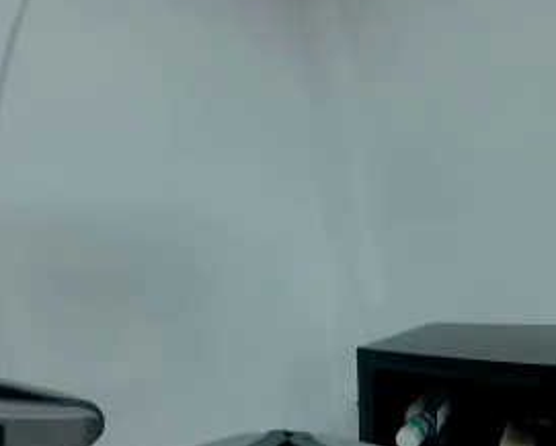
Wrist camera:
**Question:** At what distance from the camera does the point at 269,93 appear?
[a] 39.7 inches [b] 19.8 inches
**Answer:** [a]

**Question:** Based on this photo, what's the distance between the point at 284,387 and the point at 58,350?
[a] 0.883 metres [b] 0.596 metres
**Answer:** [b]

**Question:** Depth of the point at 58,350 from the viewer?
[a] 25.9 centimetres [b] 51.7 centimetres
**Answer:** [b]

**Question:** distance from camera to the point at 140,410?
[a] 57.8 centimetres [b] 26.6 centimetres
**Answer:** [a]

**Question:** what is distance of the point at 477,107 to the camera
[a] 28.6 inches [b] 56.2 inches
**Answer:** [a]

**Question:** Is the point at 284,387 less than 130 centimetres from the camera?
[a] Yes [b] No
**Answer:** [a]

